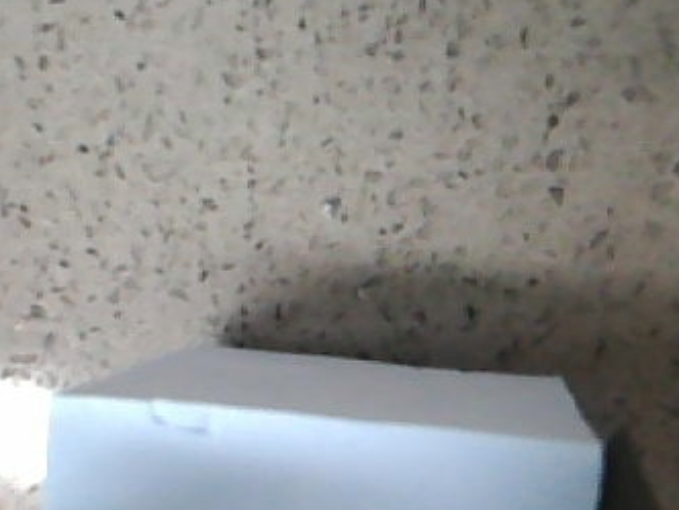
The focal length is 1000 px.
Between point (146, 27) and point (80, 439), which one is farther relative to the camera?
point (146, 27)

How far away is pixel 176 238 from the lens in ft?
0.576

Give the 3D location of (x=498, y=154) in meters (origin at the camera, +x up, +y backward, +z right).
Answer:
(0.016, -0.169, 0.026)

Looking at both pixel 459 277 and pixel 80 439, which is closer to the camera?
pixel 80 439

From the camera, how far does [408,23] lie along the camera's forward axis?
0.560 ft

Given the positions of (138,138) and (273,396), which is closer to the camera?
(273,396)

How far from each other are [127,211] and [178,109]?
0.020 metres

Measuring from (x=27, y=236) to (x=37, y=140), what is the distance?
0.056 ft

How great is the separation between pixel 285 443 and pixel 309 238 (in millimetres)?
70

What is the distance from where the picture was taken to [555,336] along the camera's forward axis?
16.8 cm

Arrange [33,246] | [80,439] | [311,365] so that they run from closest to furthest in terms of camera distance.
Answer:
[80,439], [311,365], [33,246]

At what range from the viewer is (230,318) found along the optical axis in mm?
174

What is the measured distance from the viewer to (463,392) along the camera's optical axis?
0.138 metres

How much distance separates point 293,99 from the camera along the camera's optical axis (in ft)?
0.568

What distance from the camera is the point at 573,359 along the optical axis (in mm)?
167

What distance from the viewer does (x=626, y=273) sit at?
0.166 meters

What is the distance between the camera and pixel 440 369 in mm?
169

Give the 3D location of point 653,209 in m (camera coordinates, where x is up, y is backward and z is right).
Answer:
(0.007, -0.166, 0.050)

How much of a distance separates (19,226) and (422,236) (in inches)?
2.83

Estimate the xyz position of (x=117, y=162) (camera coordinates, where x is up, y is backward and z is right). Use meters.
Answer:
(0.016, -0.177, -0.039)

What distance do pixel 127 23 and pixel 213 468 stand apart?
0.097 m

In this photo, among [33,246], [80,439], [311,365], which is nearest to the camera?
[80,439]
